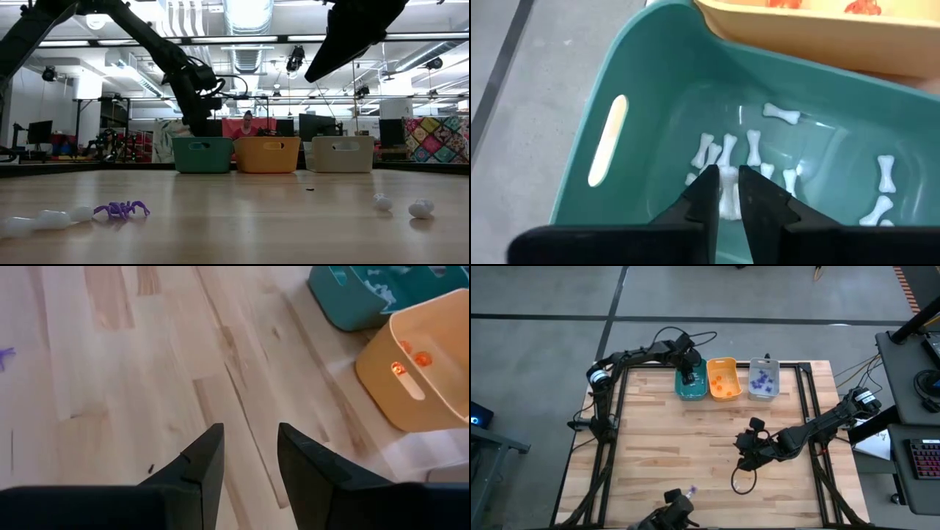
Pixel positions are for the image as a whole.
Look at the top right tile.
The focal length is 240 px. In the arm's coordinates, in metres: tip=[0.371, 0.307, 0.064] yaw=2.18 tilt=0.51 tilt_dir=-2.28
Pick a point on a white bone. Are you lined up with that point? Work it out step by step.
White bone: at (727, 180)
Spot straight below the gripper: (733, 173)
Offset right in the picture ≈ -0.004 m
Offset up in the picture ≈ -0.004 m
Picture right, in the arm's axes = (cos(yaw), sin(yaw)) = (cos(2.18), sin(2.18)) = (-0.572, 0.820)
Picture up, in the arm's axes = (-sin(yaw), cos(yaw)) = (-0.820, -0.572)
Move = offset right × picture right + offset up × picture up = -0.004 × (-0.572, 0.820) + (-0.004) × (-0.820, -0.572) = (0.006, -0.001) m
New position = tip + move = (0.371, 0.307) + (0.006, -0.001) = (0.377, 0.306) m
Length of the move = √(0.006² + (-0.001)²) = 0.006 m
Lined up (within 0.02 m)? 0.006 < 0.02, so yes
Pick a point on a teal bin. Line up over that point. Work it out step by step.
Teal bin: at (654, 87)
Spot straight below the gripper: (733, 173)
Offset right in the picture ≈ -0.044 m
Offset up in the picture ≈ 0.050 m
Picture right, in the arm's axes = (cos(yaw), sin(yaw)) = (cos(2.18), sin(2.18)) = (-0.572, 0.820)
Picture up, in the arm's axes = (-sin(yaw), cos(yaw)) = (-0.820, -0.572)
Move = offset right × picture right + offset up × picture up = -0.044 × (-0.572, 0.820) + 0.050 × (-0.820, -0.572) = (-0.016, -0.065) m
New position = tip + move = (0.371, 0.307) + (-0.016, -0.065) = (0.355, 0.242) m
Length of the move = √((-0.016)² + (-0.065)²) = 0.067 m
Lined up before moving (within 0.02 m)? 0.067 ≥ 0.02, so no
